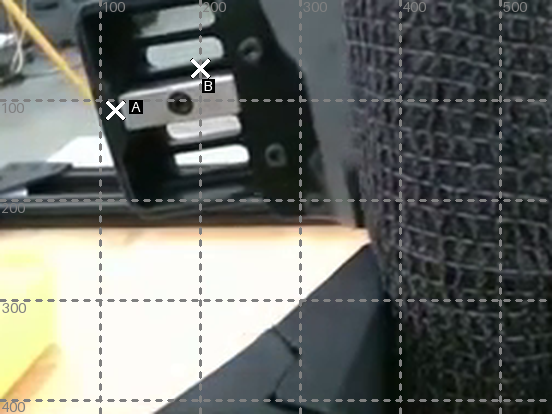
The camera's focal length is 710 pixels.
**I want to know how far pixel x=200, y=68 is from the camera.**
It's roughly 17.0 centimetres from the lens.

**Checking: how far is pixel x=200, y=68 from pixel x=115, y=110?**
roughly 2.6 centimetres

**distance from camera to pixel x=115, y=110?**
Roughly 18.2 centimetres from the viewpoint.

